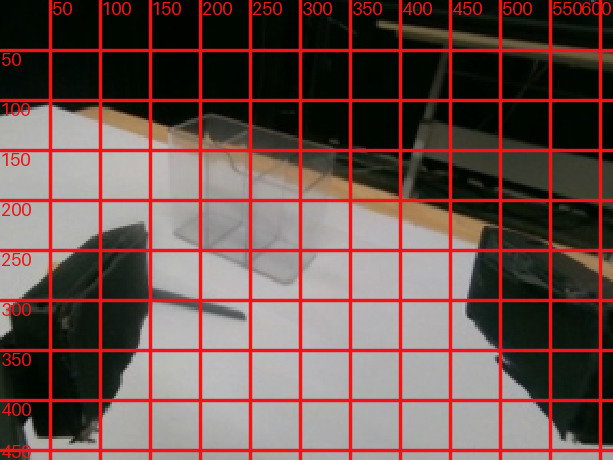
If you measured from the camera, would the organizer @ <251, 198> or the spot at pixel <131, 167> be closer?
the organizer @ <251, 198>
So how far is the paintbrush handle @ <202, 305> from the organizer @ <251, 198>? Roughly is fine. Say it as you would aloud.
nine centimetres
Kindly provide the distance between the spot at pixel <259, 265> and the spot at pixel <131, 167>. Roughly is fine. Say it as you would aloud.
twenty-five centimetres
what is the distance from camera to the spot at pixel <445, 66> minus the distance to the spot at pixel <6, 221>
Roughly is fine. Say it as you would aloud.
one hundred twelve centimetres
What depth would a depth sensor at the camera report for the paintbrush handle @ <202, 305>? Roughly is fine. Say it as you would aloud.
thirty centimetres
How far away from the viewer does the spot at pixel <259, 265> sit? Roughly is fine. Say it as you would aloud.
thirty-four centimetres
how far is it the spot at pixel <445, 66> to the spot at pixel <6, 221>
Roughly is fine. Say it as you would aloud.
one hundred forty-six centimetres
